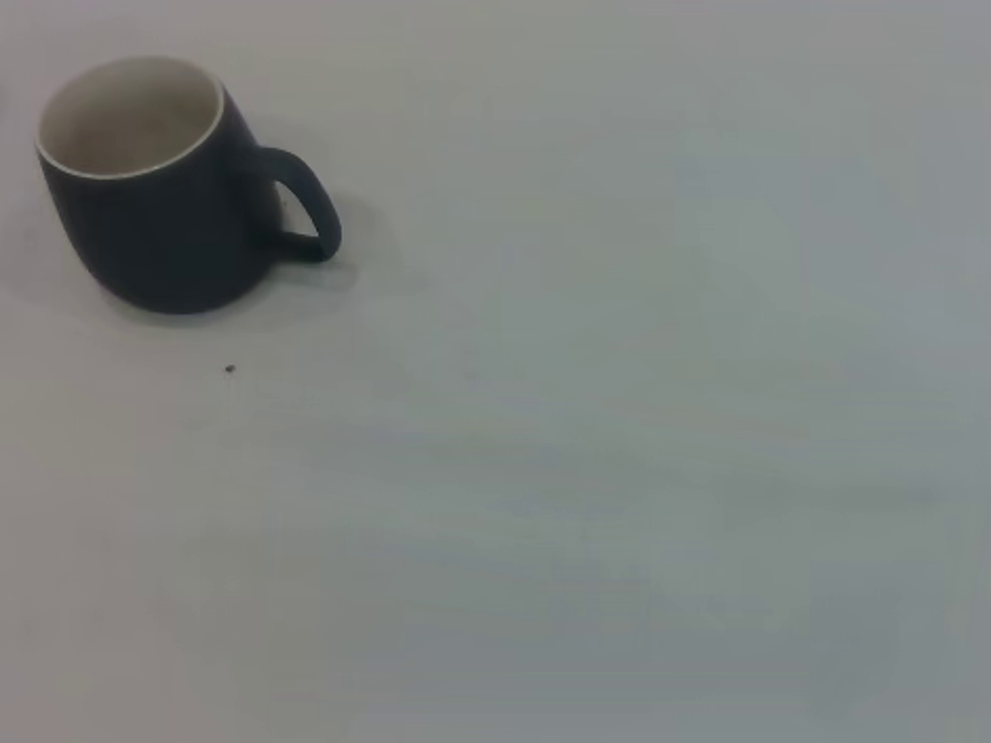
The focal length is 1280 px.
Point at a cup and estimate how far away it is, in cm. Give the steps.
Pixel: (161, 180)
Opposite edges: (64, 227), (255, 144)
Size in the image = √((255 - 64)² + (227 - 144)²) = 208 px
Actual size ≈ 8.9 cm
Distance from the camera = focal length × actual size / size in the image = 1280 × 8.9 / 208 = 54.8 cm
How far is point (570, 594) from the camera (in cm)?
52.4
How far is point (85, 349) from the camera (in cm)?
59.6
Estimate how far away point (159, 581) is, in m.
0.529
